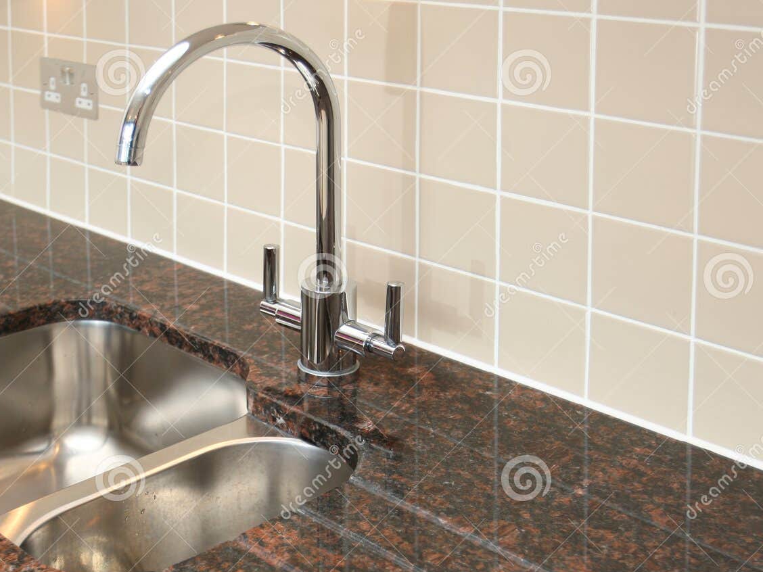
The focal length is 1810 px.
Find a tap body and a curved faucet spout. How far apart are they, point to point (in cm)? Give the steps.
Tap body: at (318, 268), depth ≈ 195.1 cm
Curved faucet spout: at (318, 99), depth ≈ 189.7 cm
Offset in the image plane ≈ 17.4 cm
Depth offset = 195.1 − 189.7 = 5.4 cm
Total distance = √(offset in the image plane² + depth offset²) = √(17.4² + 5.4²) = 18.2 cm
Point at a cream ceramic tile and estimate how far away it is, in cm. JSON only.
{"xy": [638, 371], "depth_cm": 184.9}
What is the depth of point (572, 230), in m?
1.868
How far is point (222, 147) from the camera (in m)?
2.249
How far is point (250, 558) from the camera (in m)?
1.664
